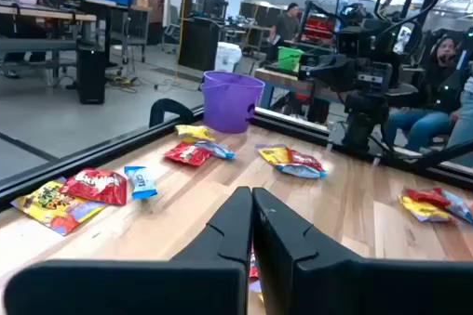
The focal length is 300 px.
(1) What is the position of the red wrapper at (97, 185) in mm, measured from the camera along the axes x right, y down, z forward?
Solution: [-169, 46, 395]
